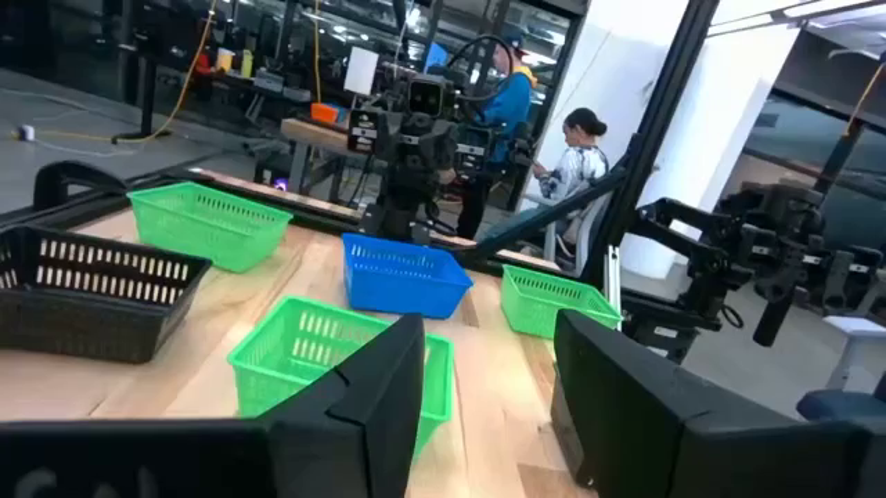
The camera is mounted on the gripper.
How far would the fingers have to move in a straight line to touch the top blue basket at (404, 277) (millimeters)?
419

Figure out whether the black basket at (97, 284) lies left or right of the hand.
left

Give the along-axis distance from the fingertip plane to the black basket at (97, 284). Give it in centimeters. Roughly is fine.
26

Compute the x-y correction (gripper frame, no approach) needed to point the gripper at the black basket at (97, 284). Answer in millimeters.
left 323 and down 105

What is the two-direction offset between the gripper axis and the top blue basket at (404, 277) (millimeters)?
left 61 and down 150

